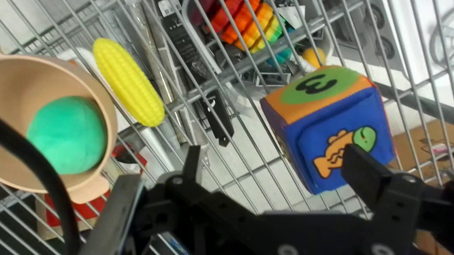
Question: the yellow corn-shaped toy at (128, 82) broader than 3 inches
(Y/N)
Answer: N

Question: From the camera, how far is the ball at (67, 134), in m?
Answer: Close to 0.206 metres.

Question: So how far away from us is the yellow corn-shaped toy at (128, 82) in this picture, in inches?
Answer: 9.0 inches, roughly.

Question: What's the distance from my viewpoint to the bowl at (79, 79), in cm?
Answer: The camera is 19.9 centimetres from the bowl at (79, 79).

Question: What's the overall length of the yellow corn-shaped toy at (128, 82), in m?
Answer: Around 0.091 metres long.

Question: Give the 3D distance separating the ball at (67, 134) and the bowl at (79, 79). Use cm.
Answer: My estimate is 4.5 centimetres.

